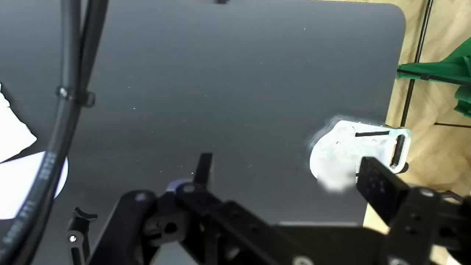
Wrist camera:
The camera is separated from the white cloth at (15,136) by 50 cm.
